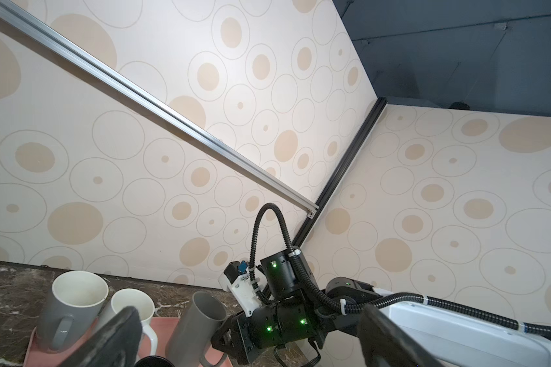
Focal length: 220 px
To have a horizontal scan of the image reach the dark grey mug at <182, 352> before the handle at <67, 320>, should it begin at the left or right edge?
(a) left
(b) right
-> b
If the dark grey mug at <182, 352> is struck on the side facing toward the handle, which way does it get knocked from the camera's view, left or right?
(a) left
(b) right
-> b
